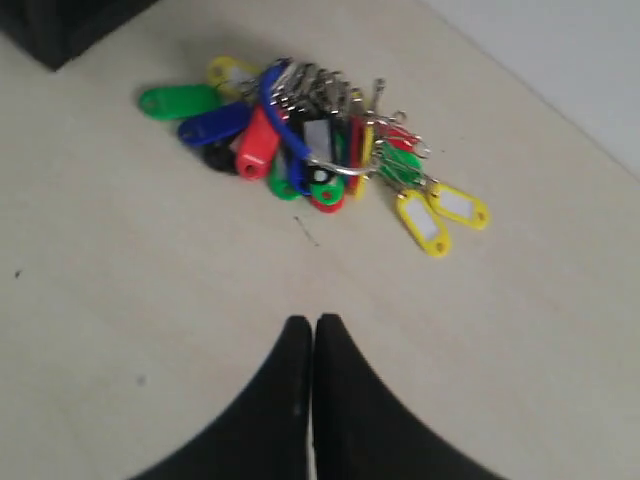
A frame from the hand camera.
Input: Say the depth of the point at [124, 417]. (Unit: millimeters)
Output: 225
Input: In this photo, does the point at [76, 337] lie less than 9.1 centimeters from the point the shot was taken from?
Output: no
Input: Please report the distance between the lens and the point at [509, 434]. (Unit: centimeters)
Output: 30.0
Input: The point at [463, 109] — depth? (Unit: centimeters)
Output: 38.3
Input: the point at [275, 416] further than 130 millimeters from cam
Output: no
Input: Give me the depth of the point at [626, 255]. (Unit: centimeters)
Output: 39.2
